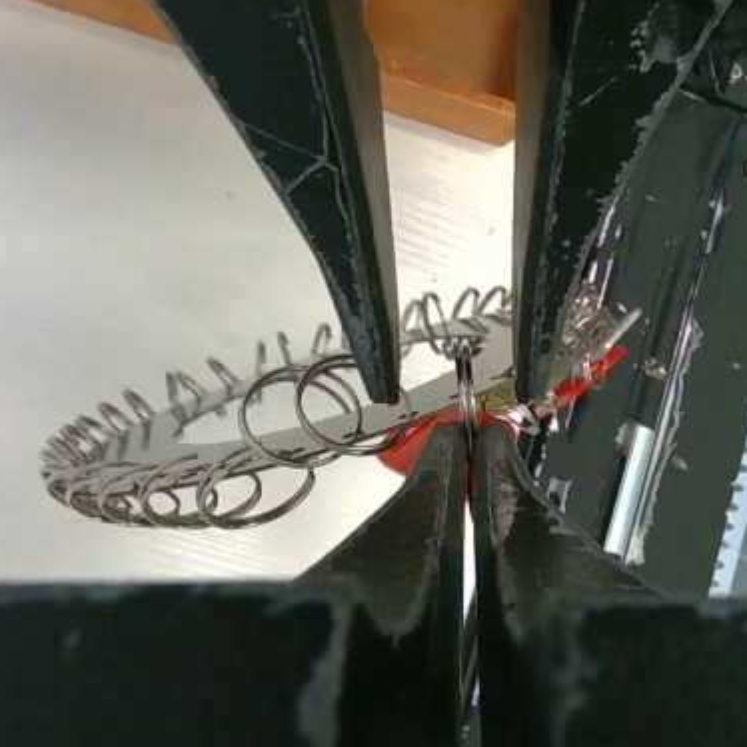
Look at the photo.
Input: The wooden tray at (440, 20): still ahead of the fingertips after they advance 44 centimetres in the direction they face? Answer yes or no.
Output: No.
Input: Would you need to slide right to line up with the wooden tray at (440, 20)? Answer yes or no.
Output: No.
